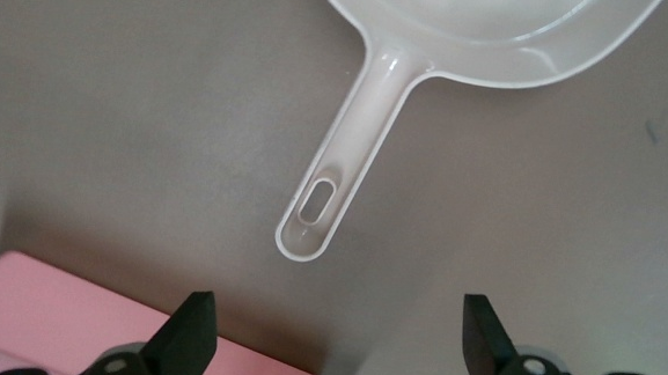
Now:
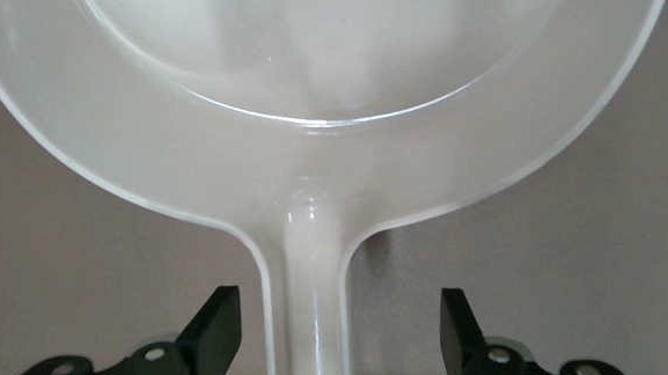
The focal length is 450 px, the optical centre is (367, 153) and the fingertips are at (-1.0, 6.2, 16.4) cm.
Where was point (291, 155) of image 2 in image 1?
[386, 20]
